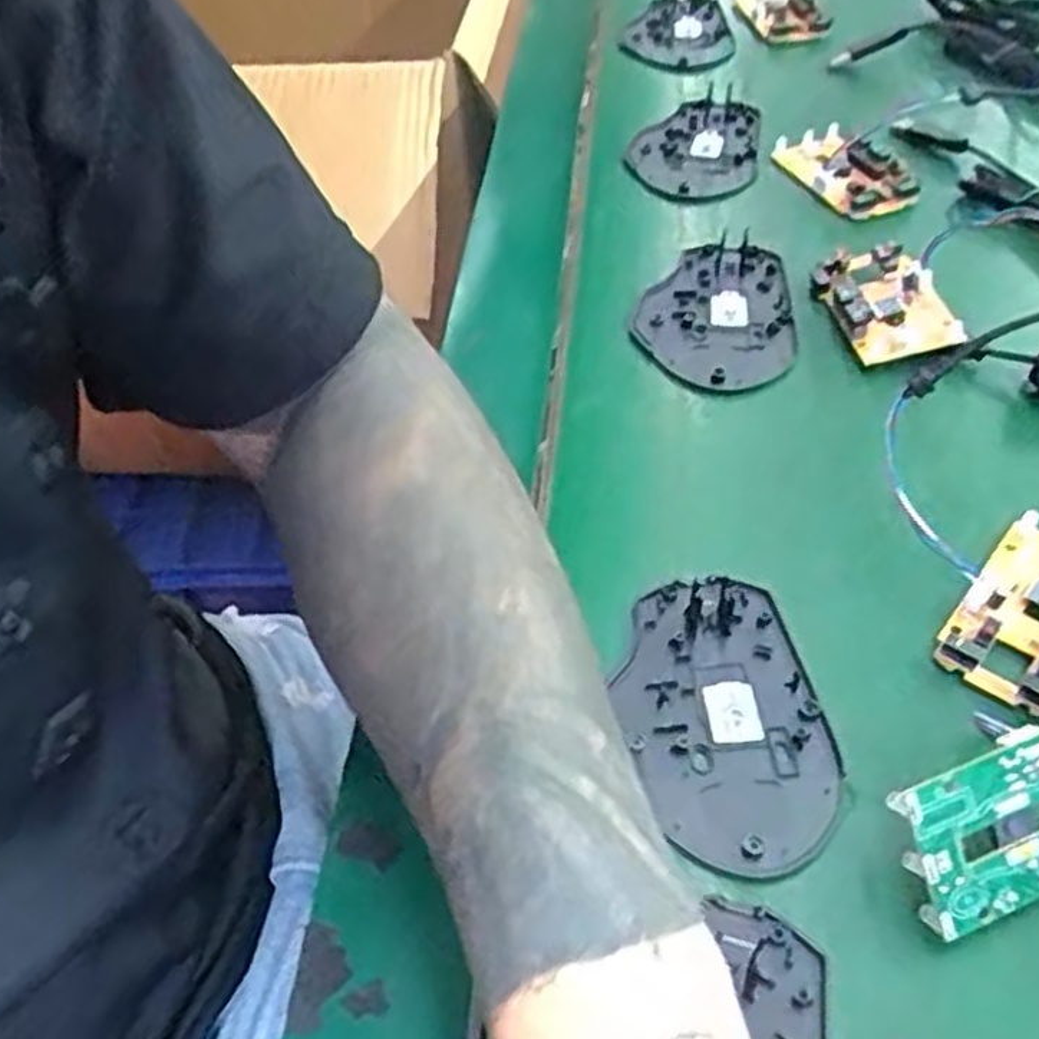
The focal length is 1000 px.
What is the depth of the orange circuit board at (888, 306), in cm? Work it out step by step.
Edges: (840, 248), (913, 357)
Actual span: about 6.0 cm
Span in the image = sqrt((913 - 840)^2 + (357 - 248)^2) = 131 px
Distance = focal length * actual span / span in the image = 1000 * 6.0 / 131 = 45.8 cm
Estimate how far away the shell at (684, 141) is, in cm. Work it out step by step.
Edges: (624, 151), (760, 150)
Actual span: about 7.9 cm
Span in the image = sqrt((760 - 624)^2 + (151 - 150)^2) = 136 px
Distance = focal length * actual span / span in the image = 1000 * 7.9 / 136 = 58.1 cm
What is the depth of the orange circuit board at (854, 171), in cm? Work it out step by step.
Edges: (780, 136), (895, 212)
Actual span: about 7.6 cm
Span in the image = sqrt((895 - 780)^2 + (212 - 136)^2) = 138 px
Distance = focal length * actual span / span in the image = 1000 * 7.6 / 138 = 55.1 cm
